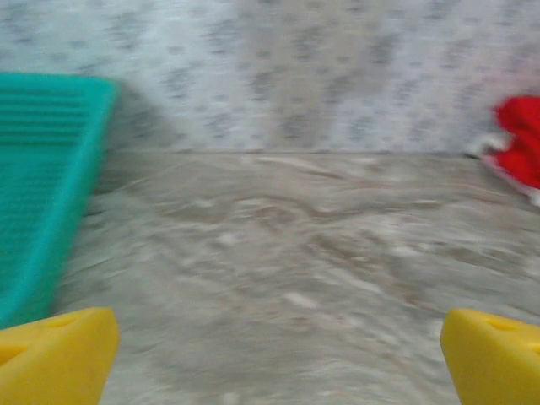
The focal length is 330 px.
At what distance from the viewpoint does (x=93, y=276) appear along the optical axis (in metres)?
0.333

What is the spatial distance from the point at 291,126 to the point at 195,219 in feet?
0.746

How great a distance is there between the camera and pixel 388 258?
0.395 m

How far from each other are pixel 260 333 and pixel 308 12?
0.388 meters

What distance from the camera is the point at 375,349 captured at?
310 mm

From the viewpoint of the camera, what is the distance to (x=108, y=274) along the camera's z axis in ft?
1.104

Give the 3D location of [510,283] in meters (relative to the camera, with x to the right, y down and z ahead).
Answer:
(0.281, 0.095, 0.389)

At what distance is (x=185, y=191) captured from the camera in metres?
0.441

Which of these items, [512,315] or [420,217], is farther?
[420,217]

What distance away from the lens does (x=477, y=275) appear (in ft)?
1.286

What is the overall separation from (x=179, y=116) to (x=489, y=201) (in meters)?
0.487

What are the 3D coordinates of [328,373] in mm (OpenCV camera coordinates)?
(48, 150, 289)

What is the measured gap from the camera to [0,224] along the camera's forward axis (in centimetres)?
36.1

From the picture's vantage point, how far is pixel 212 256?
369 mm

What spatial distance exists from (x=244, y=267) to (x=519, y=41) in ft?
1.729

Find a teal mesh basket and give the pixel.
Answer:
[42,186]

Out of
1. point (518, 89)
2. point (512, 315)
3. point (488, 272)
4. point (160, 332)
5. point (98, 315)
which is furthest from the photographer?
point (518, 89)

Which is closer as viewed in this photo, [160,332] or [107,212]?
[160,332]
